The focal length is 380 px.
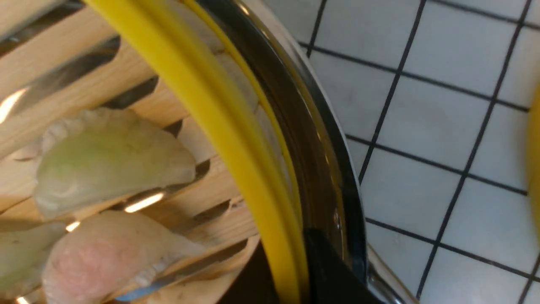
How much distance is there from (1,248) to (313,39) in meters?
0.161

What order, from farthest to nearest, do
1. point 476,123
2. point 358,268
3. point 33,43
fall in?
1. point 476,123
2. point 358,268
3. point 33,43

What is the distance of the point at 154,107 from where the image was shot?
0.310 ft

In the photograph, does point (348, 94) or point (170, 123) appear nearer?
point (170, 123)

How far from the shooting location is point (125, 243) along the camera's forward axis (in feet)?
0.323

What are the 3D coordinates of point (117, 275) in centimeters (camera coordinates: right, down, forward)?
(-4.2, 3.0, 10.0)

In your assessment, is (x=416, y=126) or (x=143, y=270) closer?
(x=143, y=270)

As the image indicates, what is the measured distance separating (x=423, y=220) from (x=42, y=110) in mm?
173

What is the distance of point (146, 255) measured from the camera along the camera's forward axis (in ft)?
0.330

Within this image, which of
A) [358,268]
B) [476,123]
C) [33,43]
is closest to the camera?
[33,43]

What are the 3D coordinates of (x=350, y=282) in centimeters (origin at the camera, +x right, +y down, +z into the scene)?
(1.6, 2.7, 8.4)

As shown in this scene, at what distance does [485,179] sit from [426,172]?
28 millimetres

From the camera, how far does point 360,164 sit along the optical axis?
201mm

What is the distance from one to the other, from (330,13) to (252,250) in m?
0.140

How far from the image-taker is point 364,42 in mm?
197

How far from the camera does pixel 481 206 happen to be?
0.627 ft

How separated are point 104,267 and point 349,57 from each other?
0.152 metres

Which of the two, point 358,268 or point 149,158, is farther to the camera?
point 358,268

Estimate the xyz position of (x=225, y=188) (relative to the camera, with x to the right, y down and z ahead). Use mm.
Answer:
(-14, 8, 102)

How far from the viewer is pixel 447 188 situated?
19.3 centimetres

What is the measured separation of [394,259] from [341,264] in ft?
0.395

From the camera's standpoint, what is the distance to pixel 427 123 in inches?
7.61

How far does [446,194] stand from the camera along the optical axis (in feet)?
0.635
